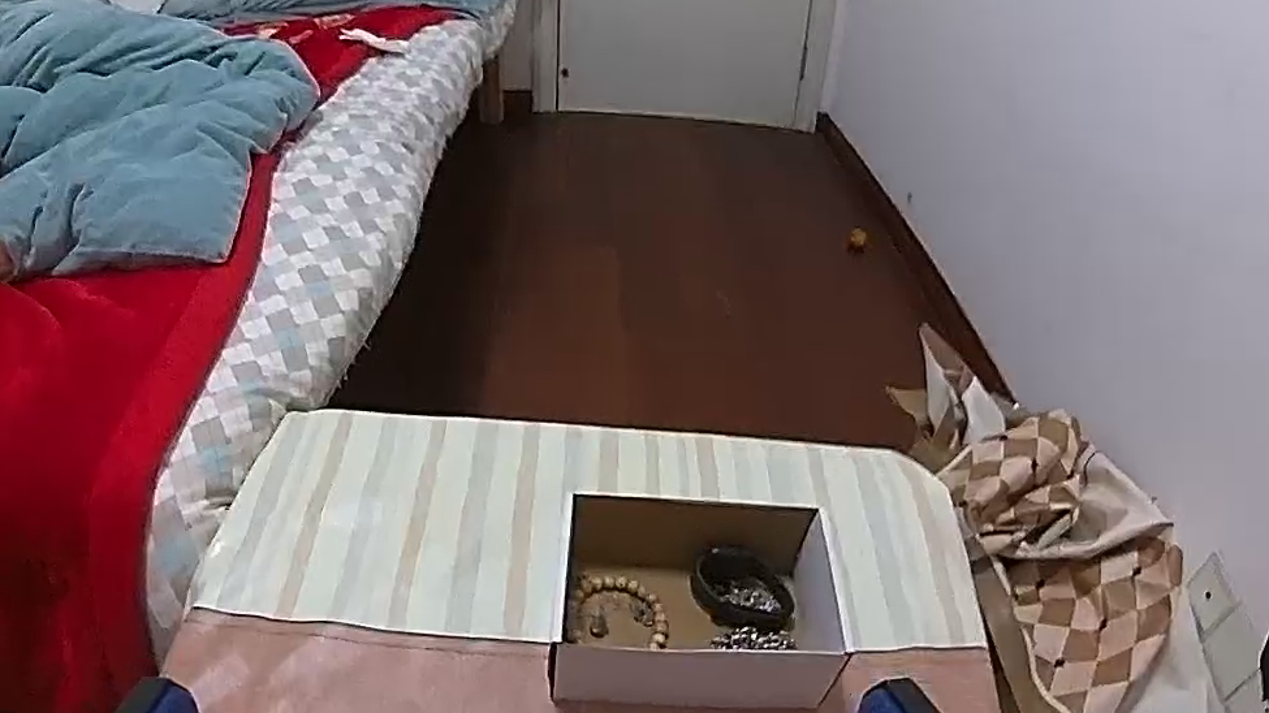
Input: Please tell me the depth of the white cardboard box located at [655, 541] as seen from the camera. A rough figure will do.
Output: about 557 mm
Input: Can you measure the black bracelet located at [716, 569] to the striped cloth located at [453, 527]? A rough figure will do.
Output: about 199 mm
